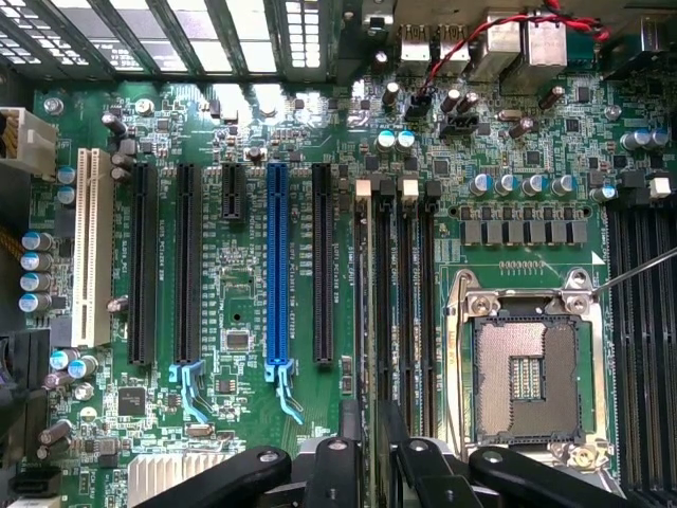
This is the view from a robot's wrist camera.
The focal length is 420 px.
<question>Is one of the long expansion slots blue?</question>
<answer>Yes, one is blue.</answer>
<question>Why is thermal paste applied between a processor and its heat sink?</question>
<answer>Thermal paste fills tiny air gaps so that heat transfers more efficiently from the processor to the heat sink.</answer>
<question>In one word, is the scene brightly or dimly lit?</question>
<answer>Brightly</answer>
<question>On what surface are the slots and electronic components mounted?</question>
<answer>They are mounted on a green circuit board.</answer>
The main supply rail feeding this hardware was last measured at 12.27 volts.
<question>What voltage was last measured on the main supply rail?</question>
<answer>The main supply rail was last measured at 12.27 volts.</answer>
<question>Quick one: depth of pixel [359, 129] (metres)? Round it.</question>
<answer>roughly 0.20 m</answer>
